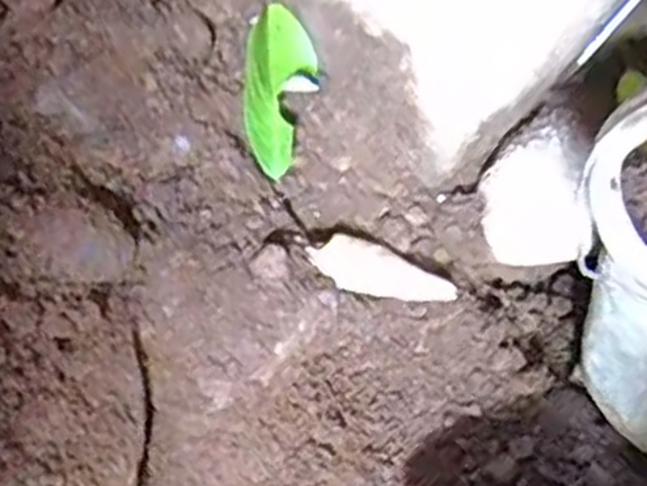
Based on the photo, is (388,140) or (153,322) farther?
(388,140)

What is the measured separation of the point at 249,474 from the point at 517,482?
0.593 feet

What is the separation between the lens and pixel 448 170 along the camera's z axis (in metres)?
0.631

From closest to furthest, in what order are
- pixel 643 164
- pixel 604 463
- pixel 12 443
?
pixel 12 443 < pixel 643 164 < pixel 604 463

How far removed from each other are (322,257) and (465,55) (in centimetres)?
16.8

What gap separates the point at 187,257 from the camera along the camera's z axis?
56.0cm

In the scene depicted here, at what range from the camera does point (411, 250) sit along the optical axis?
0.617 m

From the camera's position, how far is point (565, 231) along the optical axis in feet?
1.935

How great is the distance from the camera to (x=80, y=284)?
1.664 feet

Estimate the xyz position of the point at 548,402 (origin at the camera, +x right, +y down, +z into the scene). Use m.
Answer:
(0.157, 0.111, 0.592)

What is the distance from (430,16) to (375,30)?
4.1 cm

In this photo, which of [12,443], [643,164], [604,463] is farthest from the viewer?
[604,463]

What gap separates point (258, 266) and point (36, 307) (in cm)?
13.6

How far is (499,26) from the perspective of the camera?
0.596 meters

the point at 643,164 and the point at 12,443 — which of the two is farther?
the point at 643,164

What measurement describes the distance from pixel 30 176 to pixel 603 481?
1.343 feet

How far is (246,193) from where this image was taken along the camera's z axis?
59.4 cm

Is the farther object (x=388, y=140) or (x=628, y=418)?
(x=388, y=140)

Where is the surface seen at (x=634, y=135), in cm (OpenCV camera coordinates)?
(19.5, -6.6, 54.4)

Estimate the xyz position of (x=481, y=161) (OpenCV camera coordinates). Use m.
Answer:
(0.114, -0.057, 0.633)

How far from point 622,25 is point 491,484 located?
34.2 centimetres

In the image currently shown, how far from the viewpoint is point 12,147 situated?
0.535m

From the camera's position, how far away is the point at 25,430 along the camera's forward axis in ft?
1.506
